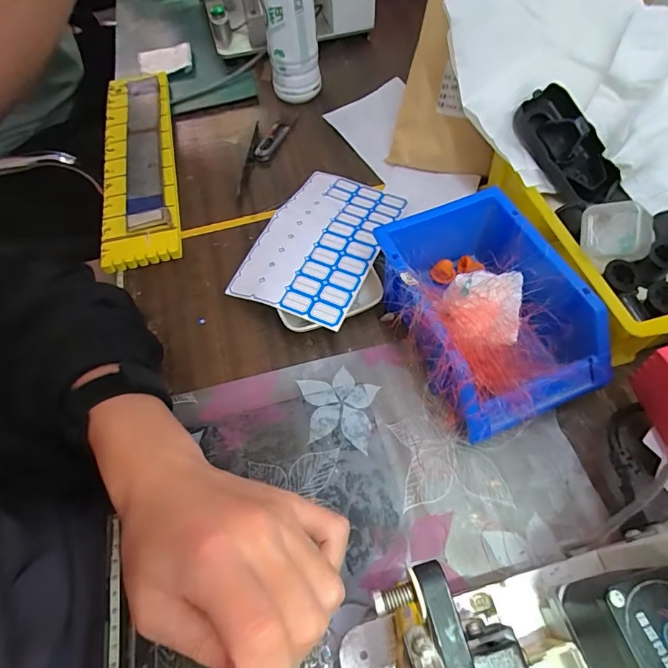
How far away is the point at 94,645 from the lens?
38.2cm

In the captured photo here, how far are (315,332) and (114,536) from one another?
22.2cm

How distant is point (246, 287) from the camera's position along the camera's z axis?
0.40m

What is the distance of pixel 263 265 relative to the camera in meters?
0.41

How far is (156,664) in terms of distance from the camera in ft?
0.92

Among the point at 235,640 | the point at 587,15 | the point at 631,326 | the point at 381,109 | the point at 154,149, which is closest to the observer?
the point at 235,640

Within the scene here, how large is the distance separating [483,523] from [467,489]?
0.03 m

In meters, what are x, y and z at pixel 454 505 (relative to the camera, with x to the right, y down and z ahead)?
(0.089, 0.126, 0.319)

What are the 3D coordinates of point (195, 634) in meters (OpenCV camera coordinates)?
(-0.058, 0.124, 0.181)

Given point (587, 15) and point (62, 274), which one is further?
point (587, 15)

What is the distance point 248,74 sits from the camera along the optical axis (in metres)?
0.63

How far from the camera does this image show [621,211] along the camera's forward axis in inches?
12.14

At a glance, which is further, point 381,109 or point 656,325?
point 381,109

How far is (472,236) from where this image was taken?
0.40 m

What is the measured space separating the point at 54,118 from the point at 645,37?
83.9cm

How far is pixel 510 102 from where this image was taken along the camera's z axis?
15.87 inches

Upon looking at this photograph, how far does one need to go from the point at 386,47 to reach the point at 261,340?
0.56 meters

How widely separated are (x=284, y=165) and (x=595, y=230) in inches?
14.33

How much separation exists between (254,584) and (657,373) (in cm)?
27.9

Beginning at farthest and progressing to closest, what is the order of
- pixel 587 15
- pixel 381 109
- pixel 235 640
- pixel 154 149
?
pixel 381 109 → pixel 154 149 → pixel 587 15 → pixel 235 640

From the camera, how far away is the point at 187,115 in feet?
1.91

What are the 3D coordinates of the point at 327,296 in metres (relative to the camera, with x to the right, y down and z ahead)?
(-0.006, -0.035, 0.389)
